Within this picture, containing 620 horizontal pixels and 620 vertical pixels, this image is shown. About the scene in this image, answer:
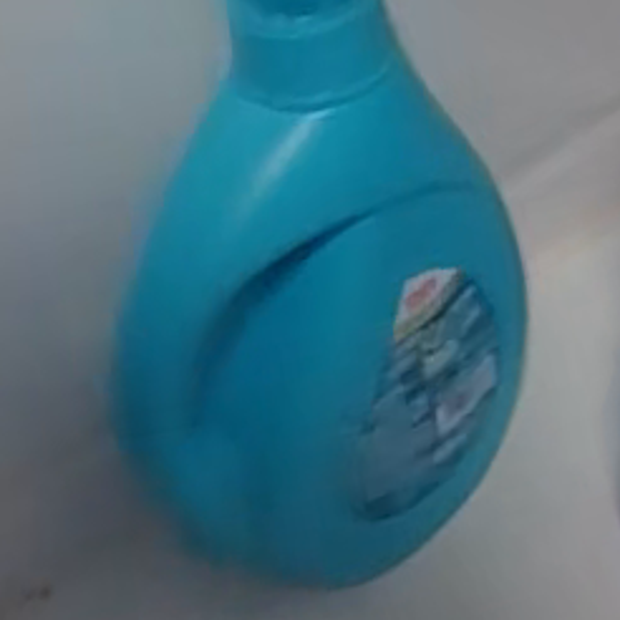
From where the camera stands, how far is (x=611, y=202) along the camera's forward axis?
0.580 meters

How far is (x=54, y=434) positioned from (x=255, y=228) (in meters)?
0.119

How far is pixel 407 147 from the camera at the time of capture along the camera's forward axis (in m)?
0.406

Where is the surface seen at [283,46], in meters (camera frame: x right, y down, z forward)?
(-0.007, -0.070, 0.376)

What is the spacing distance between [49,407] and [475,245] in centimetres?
14.7

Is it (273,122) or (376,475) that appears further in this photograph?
(376,475)

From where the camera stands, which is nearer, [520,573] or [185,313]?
[185,313]

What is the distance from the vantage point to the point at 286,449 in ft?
1.499

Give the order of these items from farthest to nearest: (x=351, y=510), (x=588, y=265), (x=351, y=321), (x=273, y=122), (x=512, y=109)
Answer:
(x=512, y=109) > (x=588, y=265) > (x=351, y=510) > (x=351, y=321) > (x=273, y=122)

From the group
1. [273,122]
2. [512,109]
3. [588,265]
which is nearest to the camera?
[273,122]

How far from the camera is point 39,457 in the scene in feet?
1.576

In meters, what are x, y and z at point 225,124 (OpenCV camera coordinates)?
(-0.023, -0.051, 0.394)

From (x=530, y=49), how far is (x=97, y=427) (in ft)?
1.230

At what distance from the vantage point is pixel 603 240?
58.0 cm

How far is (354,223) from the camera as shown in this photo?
0.406 meters

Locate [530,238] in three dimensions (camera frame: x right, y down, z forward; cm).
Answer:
(9.1, -2.9, 57.9)

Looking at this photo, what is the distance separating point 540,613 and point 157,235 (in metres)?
0.195

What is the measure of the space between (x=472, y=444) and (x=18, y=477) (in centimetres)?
15.2

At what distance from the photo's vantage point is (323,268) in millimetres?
413

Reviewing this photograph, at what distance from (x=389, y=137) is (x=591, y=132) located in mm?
195

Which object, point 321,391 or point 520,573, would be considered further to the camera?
point 520,573

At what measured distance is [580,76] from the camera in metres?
0.763

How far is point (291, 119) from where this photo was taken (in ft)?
1.274
